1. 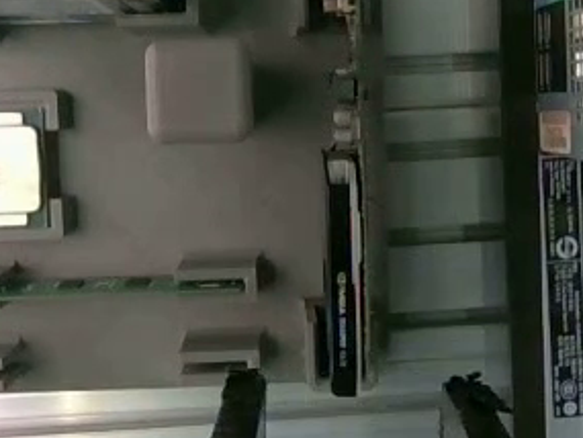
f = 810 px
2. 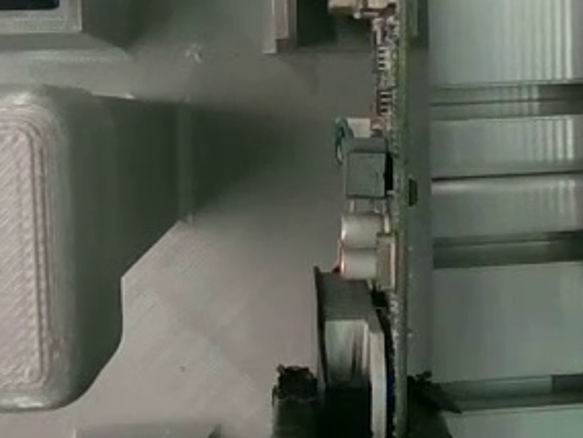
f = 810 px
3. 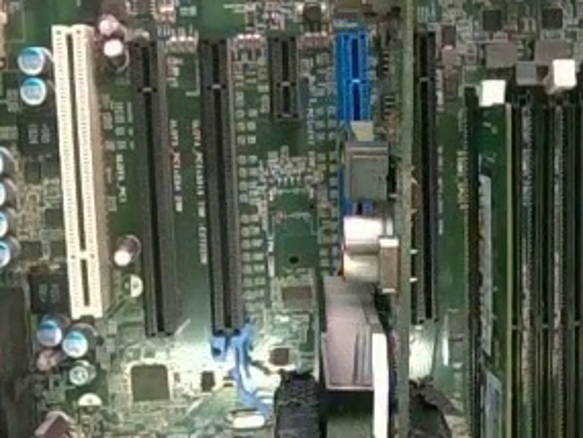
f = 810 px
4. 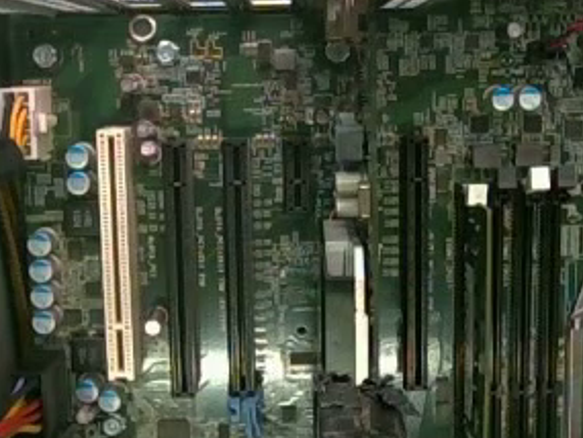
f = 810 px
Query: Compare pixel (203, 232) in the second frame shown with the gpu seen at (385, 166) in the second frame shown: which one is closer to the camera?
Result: The gpu seen at (385, 166) in the second frame shown.
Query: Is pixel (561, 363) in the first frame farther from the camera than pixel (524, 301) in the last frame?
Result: Yes.
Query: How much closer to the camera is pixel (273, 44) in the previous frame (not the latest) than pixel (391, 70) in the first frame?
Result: 0.136 m.
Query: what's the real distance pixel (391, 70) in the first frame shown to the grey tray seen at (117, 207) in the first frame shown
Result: About 0.140 m.
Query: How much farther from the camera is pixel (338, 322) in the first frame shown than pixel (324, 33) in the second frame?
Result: 0.105 m.
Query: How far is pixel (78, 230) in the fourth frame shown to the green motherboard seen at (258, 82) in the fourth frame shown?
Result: About 0.080 m.
